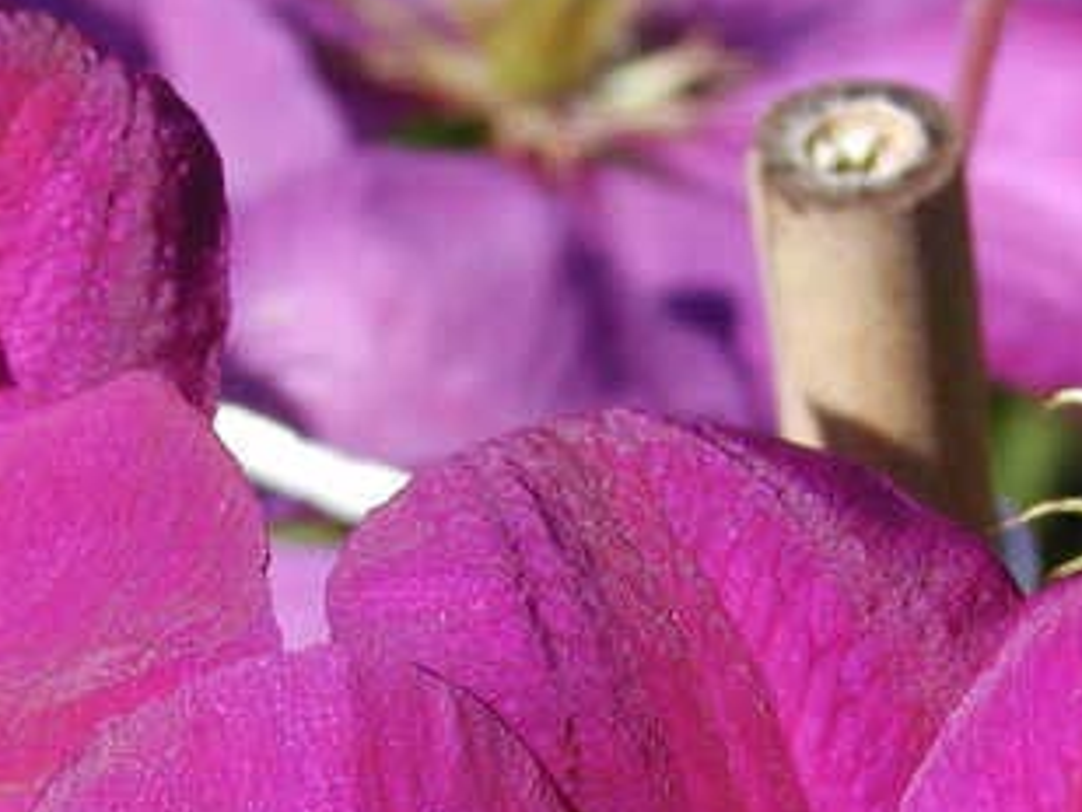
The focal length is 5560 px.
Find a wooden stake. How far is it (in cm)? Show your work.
Location: (873, 288)
Endpoints: (828, 85), (926, 502)
Size in pixels = sqrt((926 - 828)^2 + (502 - 85)^2) = 428 px
Actual size: about 2.3 cm
Distance from the camera = focal length * actual size / size in pixels = 5560 * 2.3 / 428 = 29.9 cm
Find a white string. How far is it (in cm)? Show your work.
Location: (306, 467)
Endpoints: (218, 428), (386, 502)
Size in pixels = sqrt((386 - 218)^2 + (502 - 428)^2) = 184 px
Actual size: about 1.0 cm
Distance from the camera = focal length * actual size / size in pixels = 5560 * 1.0 / 184 = 30.2 cm
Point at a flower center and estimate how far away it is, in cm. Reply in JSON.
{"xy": [537, 12], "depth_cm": 41.9}
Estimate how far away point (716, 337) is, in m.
0.386
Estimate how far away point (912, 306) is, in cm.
30.1
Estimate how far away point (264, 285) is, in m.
0.371
